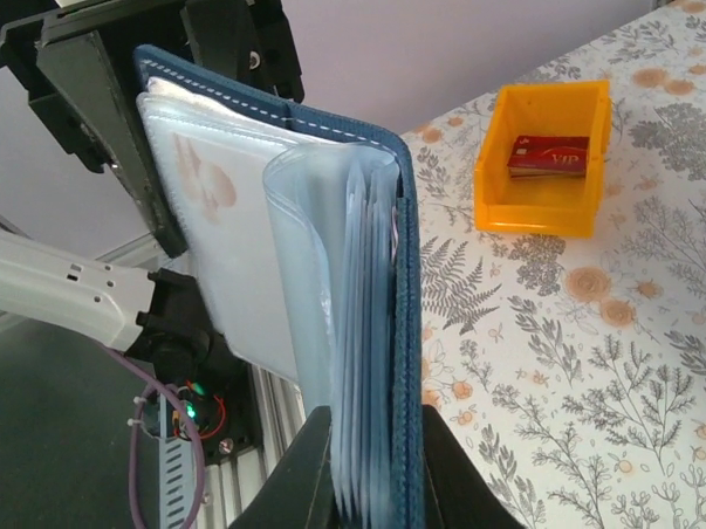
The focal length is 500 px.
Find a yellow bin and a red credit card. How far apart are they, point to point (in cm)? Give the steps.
Yellow bin: pixel (581, 110), depth ≈ 57.4 cm
Red credit card: pixel (546, 155), depth ≈ 59.2 cm
Difference across the image ≈ 5.9 cm
Depth difference = 59.2 − 57.4 = 1.8 cm
Distance = √(difference across the image² + depth difference²) = √(5.9² + 1.8²) = 6.2 cm
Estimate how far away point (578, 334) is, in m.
0.468
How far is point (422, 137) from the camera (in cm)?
71.9
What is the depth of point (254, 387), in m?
0.548
